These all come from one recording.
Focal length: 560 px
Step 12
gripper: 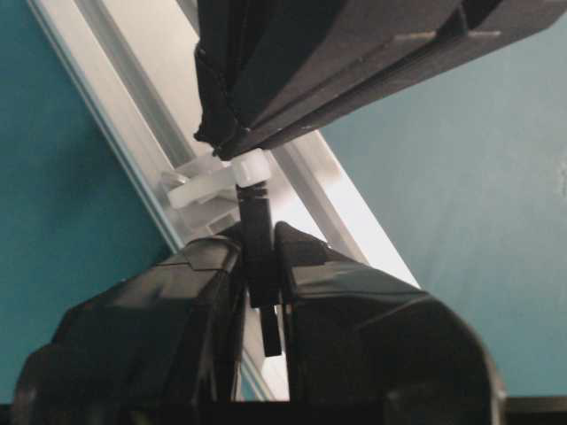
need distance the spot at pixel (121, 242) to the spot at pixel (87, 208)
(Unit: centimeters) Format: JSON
{"answer_cm": 1.6}

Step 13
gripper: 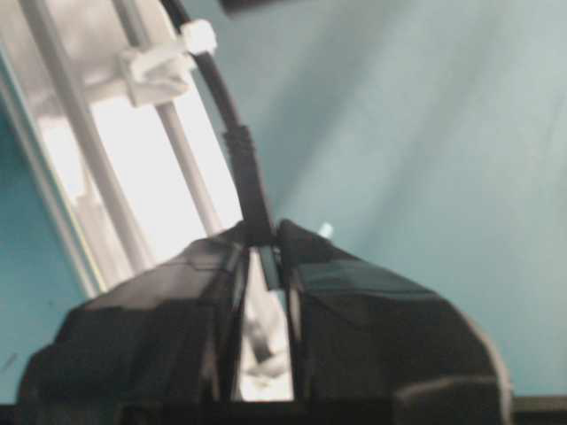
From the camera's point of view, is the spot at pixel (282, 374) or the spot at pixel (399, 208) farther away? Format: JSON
{"answer": "spot at pixel (399, 208)"}

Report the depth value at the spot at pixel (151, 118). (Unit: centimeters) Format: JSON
{"answer_cm": 19.1}

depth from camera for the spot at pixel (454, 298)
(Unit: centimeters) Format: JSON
{"answer_cm": 30.4}

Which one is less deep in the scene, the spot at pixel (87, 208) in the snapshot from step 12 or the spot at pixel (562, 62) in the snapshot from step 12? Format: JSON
{"answer": "spot at pixel (87, 208) in the snapshot from step 12"}

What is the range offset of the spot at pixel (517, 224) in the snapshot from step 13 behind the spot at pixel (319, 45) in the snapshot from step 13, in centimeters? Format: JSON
{"answer_cm": 7.3}

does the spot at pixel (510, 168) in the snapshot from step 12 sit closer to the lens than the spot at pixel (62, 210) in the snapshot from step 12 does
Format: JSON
{"answer": false}

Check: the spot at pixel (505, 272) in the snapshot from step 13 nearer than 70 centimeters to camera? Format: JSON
{"answer": true}

